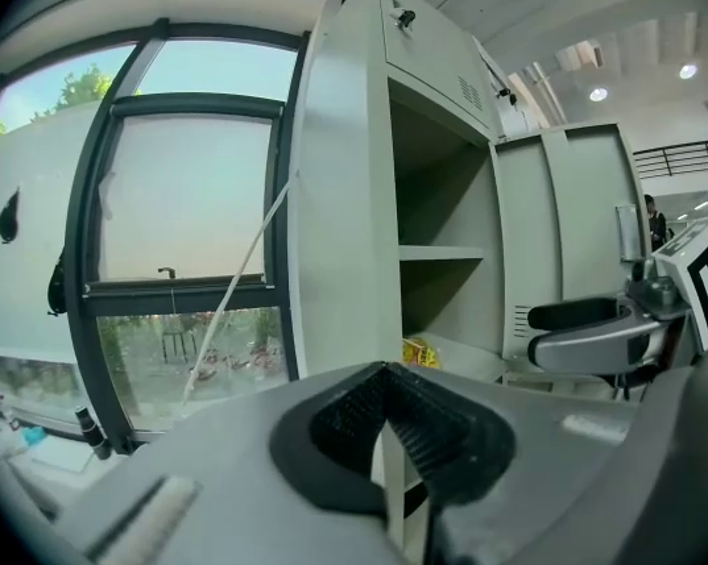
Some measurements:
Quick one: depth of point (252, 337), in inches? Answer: Approx. 33.0 inches.
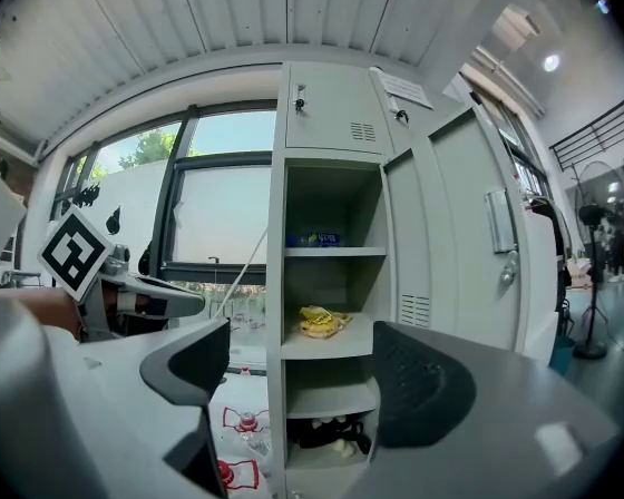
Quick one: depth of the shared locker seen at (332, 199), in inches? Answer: Approx. 26.7 inches.
